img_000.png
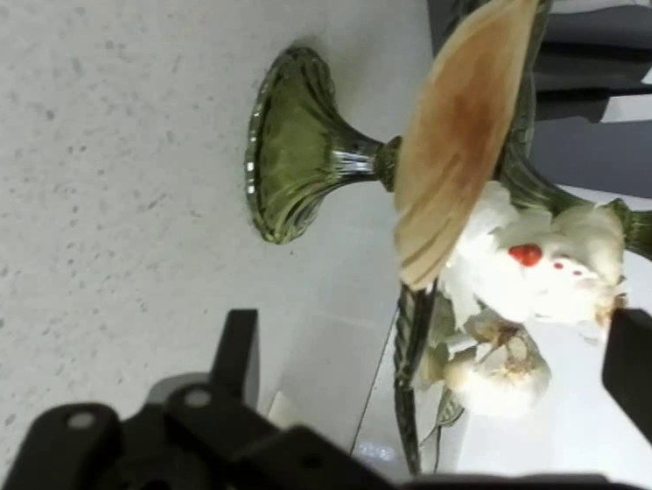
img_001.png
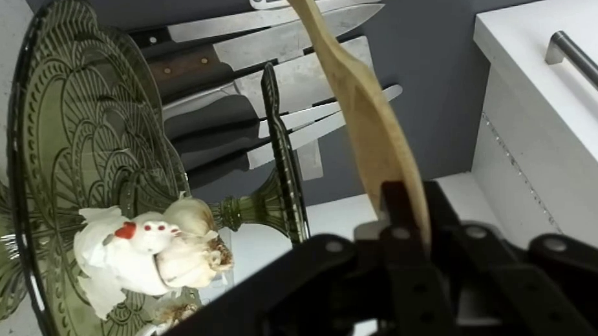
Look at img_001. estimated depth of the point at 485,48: 23.0 in
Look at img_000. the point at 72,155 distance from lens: 8.3 in
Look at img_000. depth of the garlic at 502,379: 12.2 in
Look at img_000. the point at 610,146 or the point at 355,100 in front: the point at 355,100
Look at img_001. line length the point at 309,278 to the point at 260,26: 18.8 in
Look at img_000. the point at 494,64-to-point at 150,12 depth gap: 1.9 in
